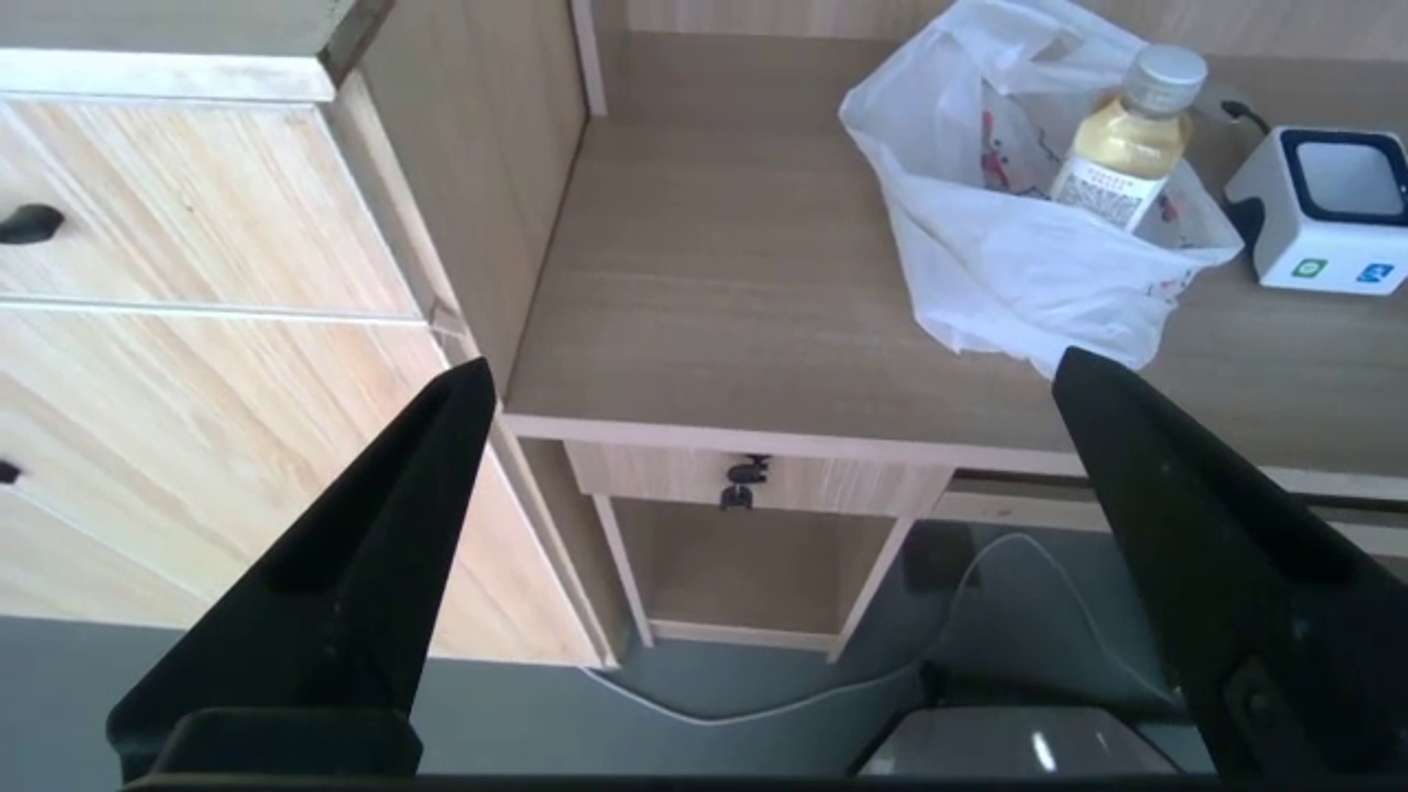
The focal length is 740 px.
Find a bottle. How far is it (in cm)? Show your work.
Position in the image: (1136, 130)
Endpoints: (1094, 112), (1181, 155)
Size in the image = sqrt((1181 - 1094)**2 + (155 - 112)**2) = 97 px
Real size ~ 5.6 cm
Depth = focal length * real size / size in the image = 740 * 5.6 / 97 = 42.7 cm
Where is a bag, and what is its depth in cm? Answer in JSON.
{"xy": [1035, 282], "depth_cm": 46.2}
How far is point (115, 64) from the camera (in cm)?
27.3
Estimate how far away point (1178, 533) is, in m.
0.096
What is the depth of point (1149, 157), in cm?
43.2
